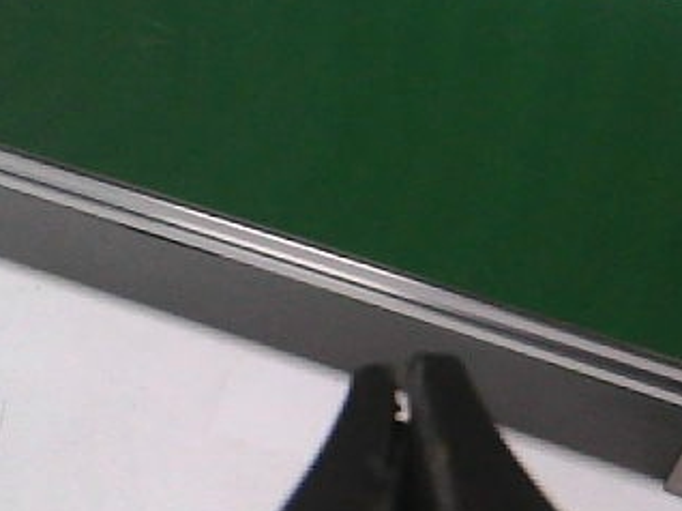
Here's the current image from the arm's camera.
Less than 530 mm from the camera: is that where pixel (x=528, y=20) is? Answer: Yes.
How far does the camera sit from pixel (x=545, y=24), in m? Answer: 0.361 m.
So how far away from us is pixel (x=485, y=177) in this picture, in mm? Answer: 325 mm.
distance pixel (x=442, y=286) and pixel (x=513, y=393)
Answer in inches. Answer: 2.1 in.
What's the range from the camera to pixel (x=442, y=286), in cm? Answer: 30.4 cm.
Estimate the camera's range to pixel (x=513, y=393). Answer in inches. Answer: 13.2 in.
